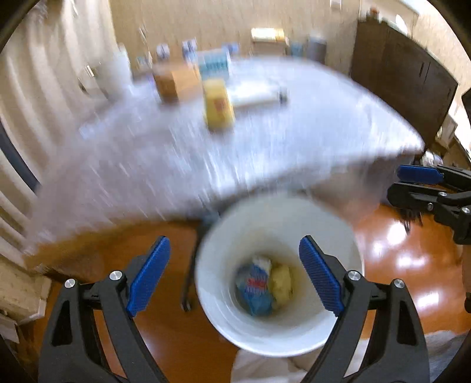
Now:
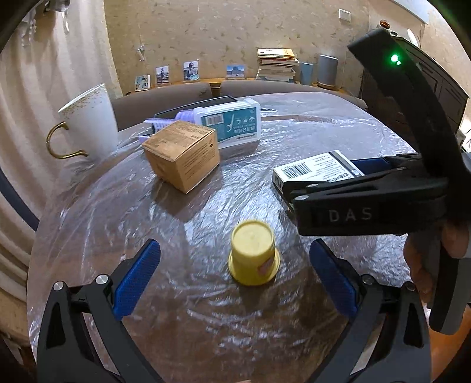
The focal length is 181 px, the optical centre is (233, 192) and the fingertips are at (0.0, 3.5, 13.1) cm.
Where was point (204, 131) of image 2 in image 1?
[191, 66]
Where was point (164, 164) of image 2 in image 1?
[166, 84]
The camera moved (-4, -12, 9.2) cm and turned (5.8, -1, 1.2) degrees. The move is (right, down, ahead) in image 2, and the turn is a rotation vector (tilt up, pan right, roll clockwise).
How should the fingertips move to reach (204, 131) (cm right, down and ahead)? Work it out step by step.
Match in image 1: (191, 66)
Lens distortion: too large to triangulate
Estimated depth ≈ 17.2 cm
Right of the camera ≈ -2.9 cm
Down from the camera ≈ -6.0 cm
From the fingertips = (right, down, depth) − fingertips = (-2.9, -6.0, 17.2) − (0.0, 3.5, 13.1) = (-2.9, -9.5, 4.1) cm
Between the fingers? no
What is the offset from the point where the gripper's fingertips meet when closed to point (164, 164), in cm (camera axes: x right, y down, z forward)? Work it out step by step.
Match in image 1: (166, 84)
Lens distortion: too large to triangulate
Estimated depth ≈ 16.2 cm
Right of the camera ≈ -6.6 cm
Down from the camera ≈ -2.7 cm
From the fingertips = (right, down, depth) − fingertips = (-6.6, -2.7, 16.2) − (0.0, 3.5, 13.1) = (-6.6, -6.2, 3.1) cm
Between the fingers? no
